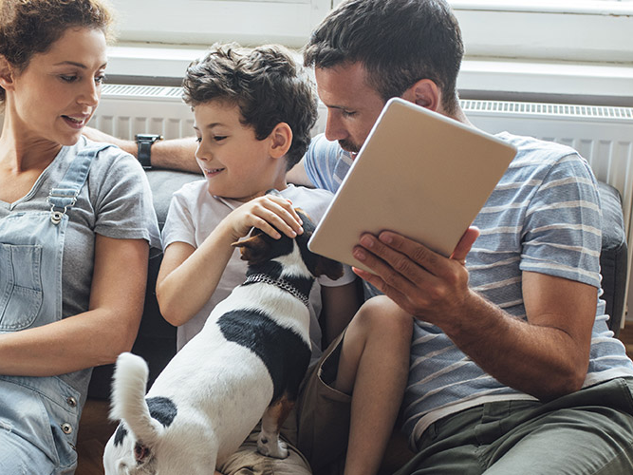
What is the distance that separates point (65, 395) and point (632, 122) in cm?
138

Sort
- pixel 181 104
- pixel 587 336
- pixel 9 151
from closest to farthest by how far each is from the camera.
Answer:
pixel 587 336 → pixel 9 151 → pixel 181 104

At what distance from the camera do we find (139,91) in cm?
231

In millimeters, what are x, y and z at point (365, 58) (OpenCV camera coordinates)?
(65, -244, 1379)

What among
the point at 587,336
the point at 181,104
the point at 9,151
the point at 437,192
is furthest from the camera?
the point at 181,104

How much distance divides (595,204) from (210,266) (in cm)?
51

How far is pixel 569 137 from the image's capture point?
2225 millimetres

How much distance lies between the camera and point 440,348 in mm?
1398

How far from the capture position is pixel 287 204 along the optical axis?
1316 millimetres

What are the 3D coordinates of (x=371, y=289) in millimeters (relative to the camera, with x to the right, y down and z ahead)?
(82, 79, 1550)

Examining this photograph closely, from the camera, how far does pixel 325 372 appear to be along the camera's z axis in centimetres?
138

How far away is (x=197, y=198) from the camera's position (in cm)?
152

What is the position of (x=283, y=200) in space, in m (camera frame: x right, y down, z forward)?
(-0.05, -0.05, 1.33)

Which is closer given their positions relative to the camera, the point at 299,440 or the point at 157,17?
the point at 299,440

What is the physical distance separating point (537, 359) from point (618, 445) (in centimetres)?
13

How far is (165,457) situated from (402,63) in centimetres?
64

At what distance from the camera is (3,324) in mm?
1412

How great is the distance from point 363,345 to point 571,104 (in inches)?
48.8

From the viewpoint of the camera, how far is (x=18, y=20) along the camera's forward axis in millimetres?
1455

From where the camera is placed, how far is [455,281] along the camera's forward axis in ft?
3.82

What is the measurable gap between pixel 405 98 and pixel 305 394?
43 cm

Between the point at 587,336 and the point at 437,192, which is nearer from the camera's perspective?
the point at 437,192
